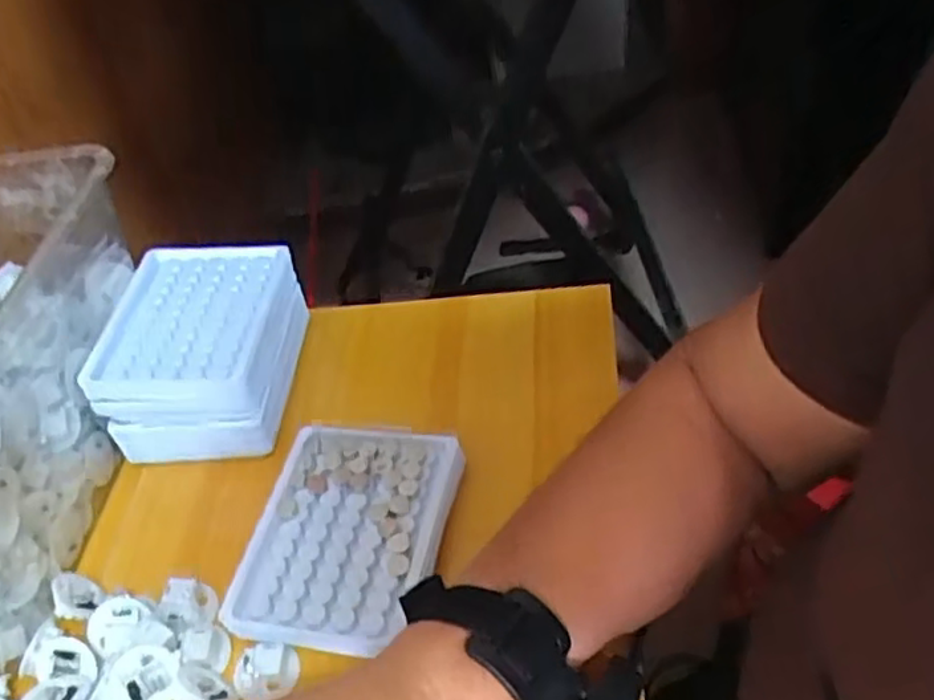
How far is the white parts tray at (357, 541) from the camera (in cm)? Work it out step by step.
Endpoints: (396, 430), (301, 648)
Physical size ≈ 12.7 cm
Size in pixels = √((396 − 301)² + (648 − 430)²) = 238 px
Focal length ≈ 810 px
Depth = focal length × physical size ÷ size in pixels = 810 × 12.7 ÷ 238 = 43.2 cm
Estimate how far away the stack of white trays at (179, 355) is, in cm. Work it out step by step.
Endpoints: (83, 365), (297, 365)
Physical size ≈ 13.6 cm
Size in pixels = 297 − 83 = 214 px
Depth = focal length × physical size ÷ size in pixels = 810 × 13.6 ÷ 214 = 51.5 cm
